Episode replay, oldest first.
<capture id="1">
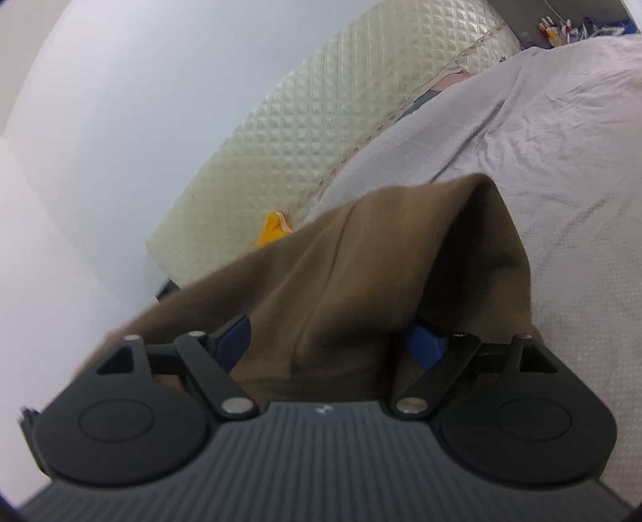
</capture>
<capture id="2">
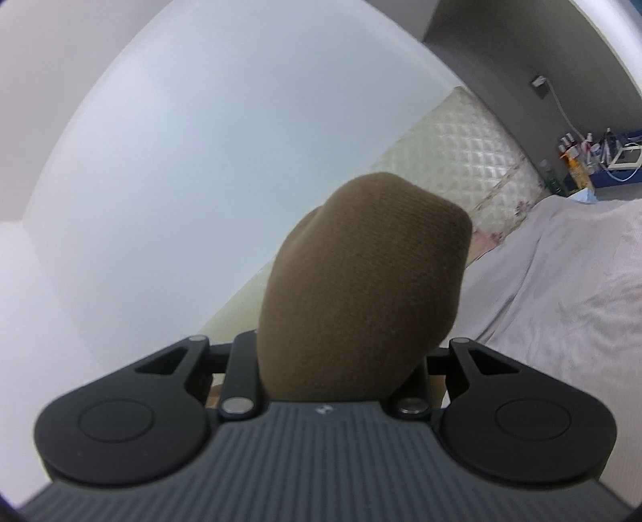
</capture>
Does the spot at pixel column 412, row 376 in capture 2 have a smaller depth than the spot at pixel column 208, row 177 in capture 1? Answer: yes
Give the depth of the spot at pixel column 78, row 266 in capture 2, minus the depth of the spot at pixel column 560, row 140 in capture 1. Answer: 79.2 cm
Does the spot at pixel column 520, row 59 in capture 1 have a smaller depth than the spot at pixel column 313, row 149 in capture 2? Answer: yes
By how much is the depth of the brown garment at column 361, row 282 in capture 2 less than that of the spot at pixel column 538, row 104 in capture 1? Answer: 40.6 cm
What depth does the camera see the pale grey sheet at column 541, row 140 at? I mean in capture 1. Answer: about 40.0 cm
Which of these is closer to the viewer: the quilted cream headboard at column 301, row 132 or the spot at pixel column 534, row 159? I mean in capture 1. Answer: the spot at pixel column 534, row 159
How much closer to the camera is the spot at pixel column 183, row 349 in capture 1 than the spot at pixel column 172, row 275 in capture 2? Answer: 102.6 cm
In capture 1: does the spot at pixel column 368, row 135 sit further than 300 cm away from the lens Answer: no
